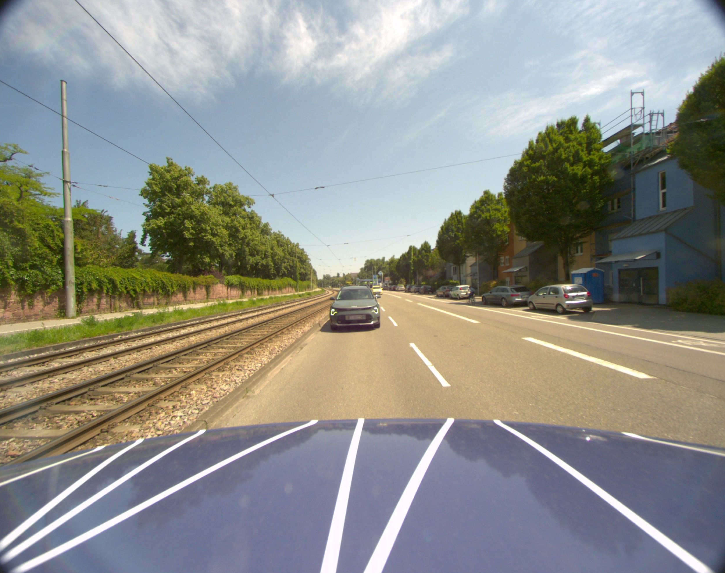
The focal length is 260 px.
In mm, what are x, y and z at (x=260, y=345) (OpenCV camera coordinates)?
(-2979, 1714, 7694)

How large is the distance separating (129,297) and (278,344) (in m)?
15.4

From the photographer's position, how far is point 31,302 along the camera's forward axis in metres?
11.8

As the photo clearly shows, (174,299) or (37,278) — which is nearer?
(37,278)

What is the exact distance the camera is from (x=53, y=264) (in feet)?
39.9

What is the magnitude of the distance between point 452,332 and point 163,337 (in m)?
10.4

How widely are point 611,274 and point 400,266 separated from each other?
193 feet

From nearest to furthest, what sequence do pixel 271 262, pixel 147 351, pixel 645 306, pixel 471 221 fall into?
pixel 147 351
pixel 645 306
pixel 471 221
pixel 271 262

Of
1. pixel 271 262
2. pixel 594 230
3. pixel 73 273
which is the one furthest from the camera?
pixel 271 262

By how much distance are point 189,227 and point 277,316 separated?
18.1 m

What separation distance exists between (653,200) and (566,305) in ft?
30.1

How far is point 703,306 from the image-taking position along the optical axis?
434 inches

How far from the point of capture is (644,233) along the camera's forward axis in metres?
14.7

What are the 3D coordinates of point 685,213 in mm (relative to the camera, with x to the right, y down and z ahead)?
(16845, -3817, 13861)

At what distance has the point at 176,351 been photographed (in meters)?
7.52

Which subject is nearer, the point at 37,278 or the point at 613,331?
the point at 613,331

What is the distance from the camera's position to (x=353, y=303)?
964 centimetres

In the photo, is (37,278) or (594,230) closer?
(37,278)

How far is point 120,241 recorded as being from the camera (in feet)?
93.5

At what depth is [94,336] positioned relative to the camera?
27.7 ft

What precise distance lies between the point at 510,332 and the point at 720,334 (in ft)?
21.4

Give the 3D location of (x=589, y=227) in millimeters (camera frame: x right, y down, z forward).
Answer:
(18068, -4683, 21119)

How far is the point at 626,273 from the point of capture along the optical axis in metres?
16.2
